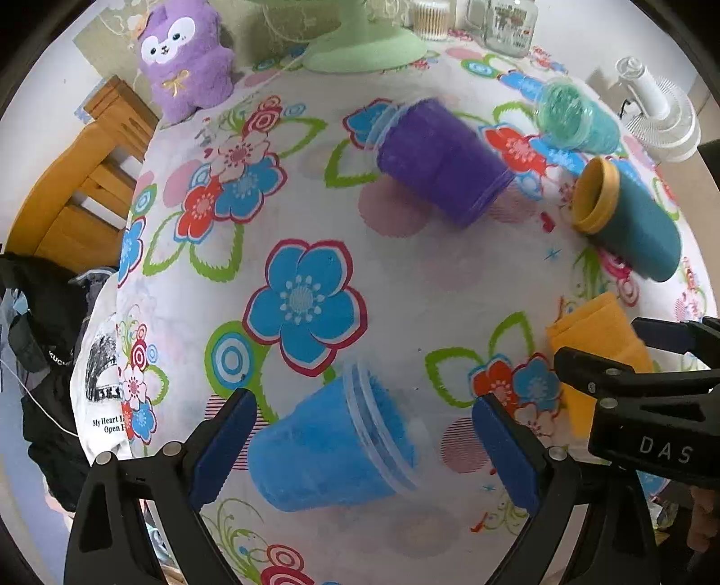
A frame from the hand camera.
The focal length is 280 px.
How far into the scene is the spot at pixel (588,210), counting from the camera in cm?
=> ~15.2cm
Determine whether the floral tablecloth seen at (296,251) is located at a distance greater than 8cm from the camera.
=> yes
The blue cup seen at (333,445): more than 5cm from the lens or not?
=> yes
